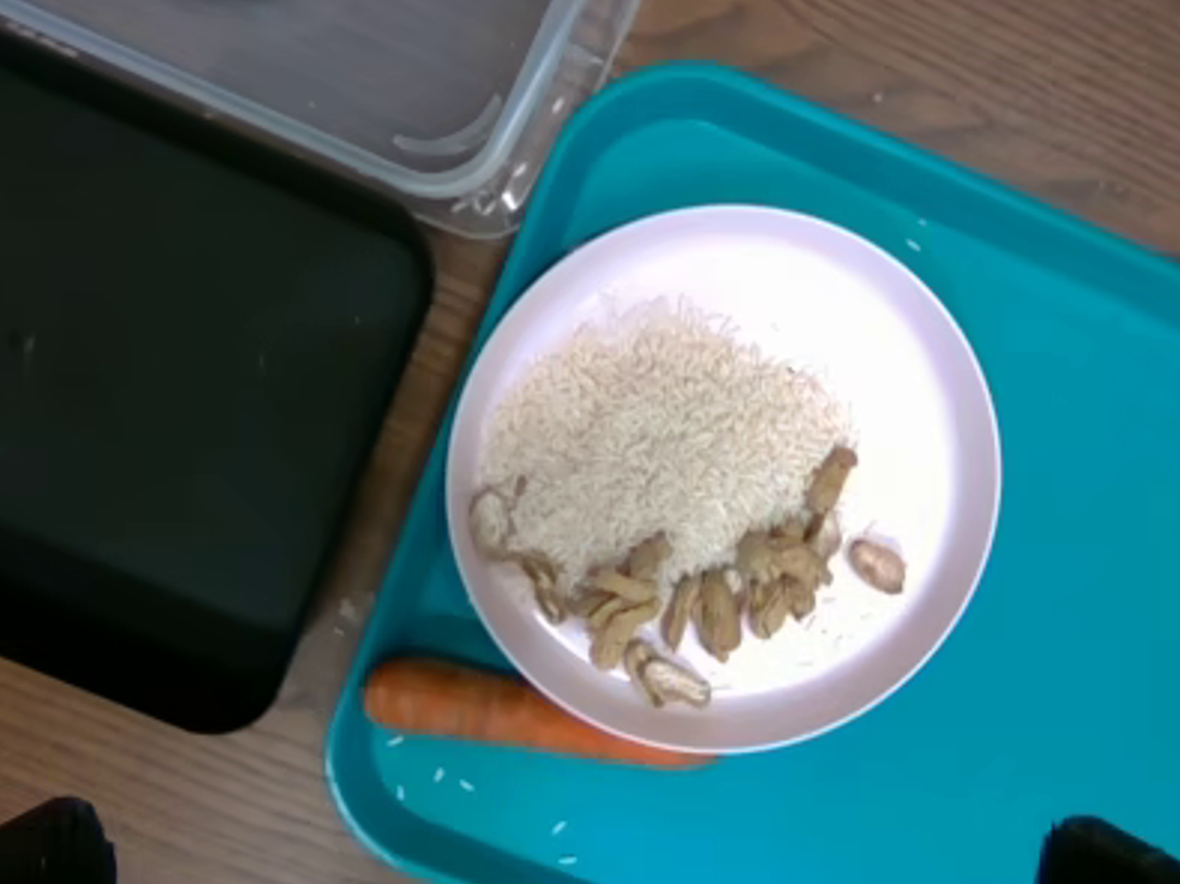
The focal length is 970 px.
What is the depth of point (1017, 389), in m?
0.34
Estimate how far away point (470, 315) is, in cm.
33.8
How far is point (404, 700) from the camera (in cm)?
33.9
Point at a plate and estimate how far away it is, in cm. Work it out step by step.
Pixel: (808, 294)
Edges: (446, 479), (999, 479)
Apparent span = 999 - 446 = 553 px
Actual span ≈ 18.8 cm
Depth = focal length * actual span / apparent span = 970 * 18.8 / 553 = 33.0 cm
